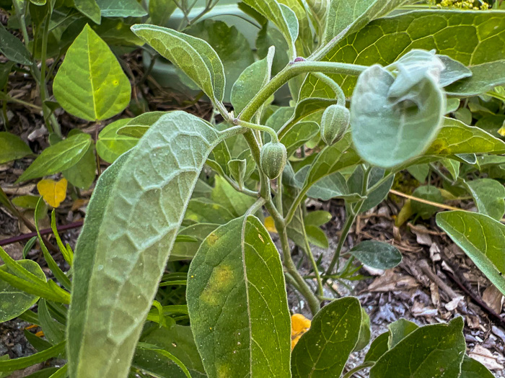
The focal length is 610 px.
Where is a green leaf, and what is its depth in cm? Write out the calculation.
Pixel: (394, 117)
Edges: (356, 149), (435, 81)
Apparent size = √((435 − 356)² + (149 − 81)²) = 104 px
Physical size ≈ 3.1 cm
Depth = focal length × physical size ÷ apparent size = 610 × 3.1 ÷ 104 = 18.2 cm
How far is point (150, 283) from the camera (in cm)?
17.9
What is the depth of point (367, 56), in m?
0.251
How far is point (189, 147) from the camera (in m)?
0.202
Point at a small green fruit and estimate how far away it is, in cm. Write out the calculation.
Pixel: (334, 123)
Edges: (327, 144), (340, 105)
Apparent size = √((340 − 327)² + (144 − 105)²) = 41 px
Physical size ≈ 1.5 cm
Depth = focal length × physical size ÷ apparent size = 610 × 1.5 ÷ 41 = 22.3 cm
